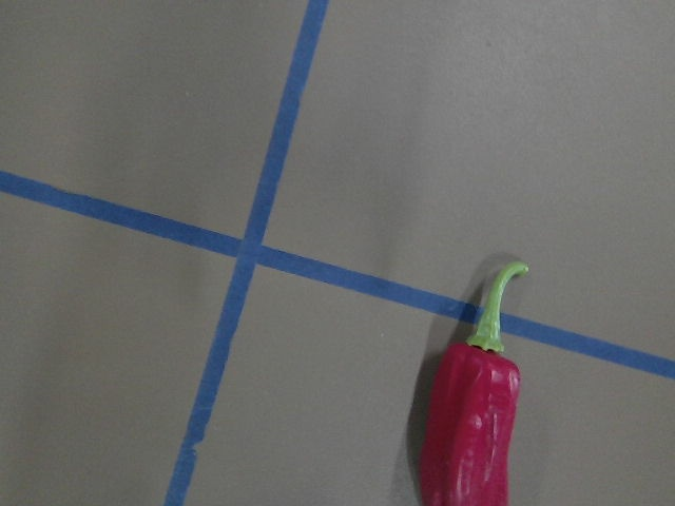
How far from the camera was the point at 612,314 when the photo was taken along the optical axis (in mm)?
262

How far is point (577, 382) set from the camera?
26.2 cm

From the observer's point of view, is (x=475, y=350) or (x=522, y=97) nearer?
(x=475, y=350)

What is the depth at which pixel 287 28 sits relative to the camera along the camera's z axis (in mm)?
247

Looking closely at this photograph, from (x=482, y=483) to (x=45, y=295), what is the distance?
0.23 meters

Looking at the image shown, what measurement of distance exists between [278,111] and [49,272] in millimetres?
140

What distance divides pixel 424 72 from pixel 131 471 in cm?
25.4

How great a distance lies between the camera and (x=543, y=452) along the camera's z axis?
262mm

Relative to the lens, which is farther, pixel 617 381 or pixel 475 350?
pixel 617 381

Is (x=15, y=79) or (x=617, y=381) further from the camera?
(x=617, y=381)

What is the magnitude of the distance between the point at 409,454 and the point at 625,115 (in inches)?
8.41

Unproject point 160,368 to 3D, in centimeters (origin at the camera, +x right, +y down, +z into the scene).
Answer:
(-8.9, 5.7, 24.8)

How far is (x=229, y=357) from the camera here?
25.0cm

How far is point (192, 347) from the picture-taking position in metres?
0.25

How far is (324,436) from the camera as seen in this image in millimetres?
254

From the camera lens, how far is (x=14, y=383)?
0.800 feet

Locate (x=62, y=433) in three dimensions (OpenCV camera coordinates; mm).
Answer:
(-139, 90, 246)

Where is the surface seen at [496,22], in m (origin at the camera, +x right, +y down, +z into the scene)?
(0.083, -0.121, 0.254)

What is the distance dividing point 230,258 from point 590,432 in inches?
8.38

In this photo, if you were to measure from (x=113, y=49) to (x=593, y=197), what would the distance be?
0.26 m

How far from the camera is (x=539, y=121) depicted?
25.7 cm
